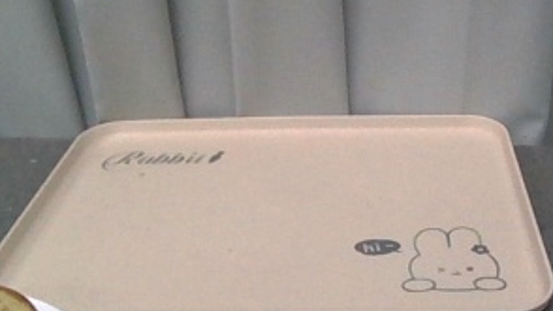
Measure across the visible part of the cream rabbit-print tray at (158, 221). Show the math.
True size: about 37.6 cm
Opposite edges: (15, 223), (532, 217)
Size in pixels = sqrt((532 - 15)^2 + (223 - 217)^2) = 517 px
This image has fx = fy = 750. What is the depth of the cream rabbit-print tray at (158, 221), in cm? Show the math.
Distance = focal length * true size / size in pixels = 750 * 37.6 / 517 = 54.5 cm
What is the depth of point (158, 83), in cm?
65.0
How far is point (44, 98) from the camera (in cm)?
66.0
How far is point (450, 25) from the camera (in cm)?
61.8
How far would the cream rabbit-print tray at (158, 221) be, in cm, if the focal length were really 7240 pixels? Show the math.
Distance = focal length * true size / size in pixels = 7240 * 37.6 / 517 = 526.5 cm
